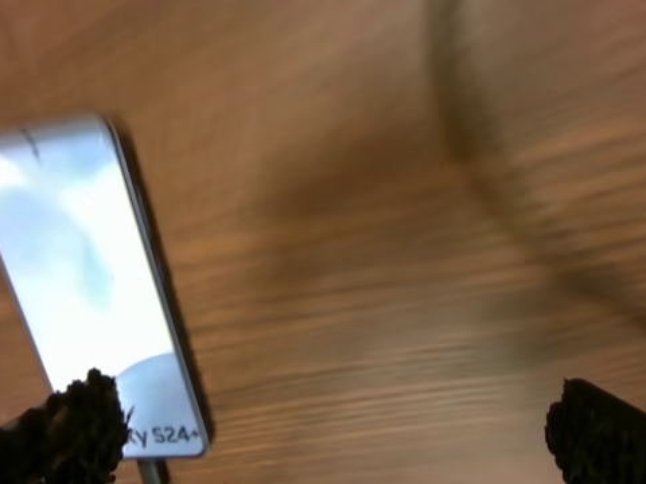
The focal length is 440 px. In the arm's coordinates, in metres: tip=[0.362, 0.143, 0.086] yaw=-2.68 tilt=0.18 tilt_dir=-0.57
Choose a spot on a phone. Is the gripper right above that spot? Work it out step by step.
Phone: at (51, 182)
Going straight down, the gripper lands at: (371, 262)
Offset right in the picture ~ -0.136 m
Offset up in the picture ~ 0.033 m
Picture right, in the arm's axes = (cos(yaw), sin(yaw)) = (cos(-2.68), sin(-2.68)) = (-0.895, -0.445)
Picture up, in the arm's axes = (-sin(yaw), cos(yaw)) = (0.445, -0.895)
Move = offset right * picture right + offset up * picture up = -0.136 * (-0.895, -0.445) + 0.033 * (0.445, -0.895) = (0.136, 0.031) m
New position = tip + move = (0.362, 0.143) + (0.136, 0.031) = (0.498, 0.174) m
Distance to move = sqrt(0.136**2 + 0.031**2) = 0.139 m
Lined up (within 0.02 m)? 0.139 >= 0.02, so no
